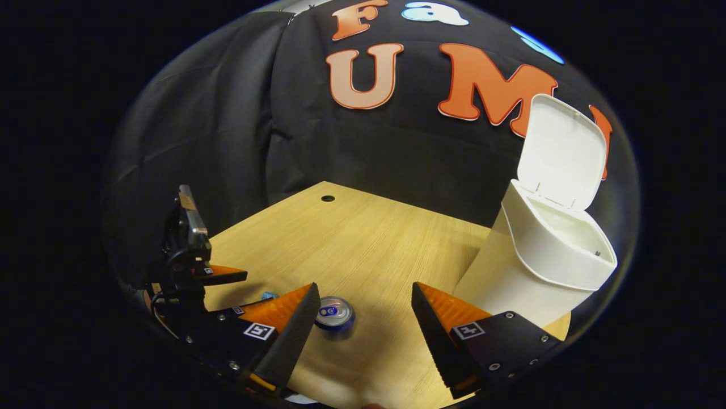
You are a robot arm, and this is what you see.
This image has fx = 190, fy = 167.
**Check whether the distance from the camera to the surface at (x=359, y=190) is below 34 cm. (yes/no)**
No.

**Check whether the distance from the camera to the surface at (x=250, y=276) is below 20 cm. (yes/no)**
No.

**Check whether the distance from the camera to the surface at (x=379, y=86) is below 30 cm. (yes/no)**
No.

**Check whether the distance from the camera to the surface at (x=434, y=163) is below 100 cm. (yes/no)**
Yes.

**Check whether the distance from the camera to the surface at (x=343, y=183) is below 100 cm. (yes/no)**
Yes.

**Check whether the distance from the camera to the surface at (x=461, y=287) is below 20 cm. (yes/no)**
No.

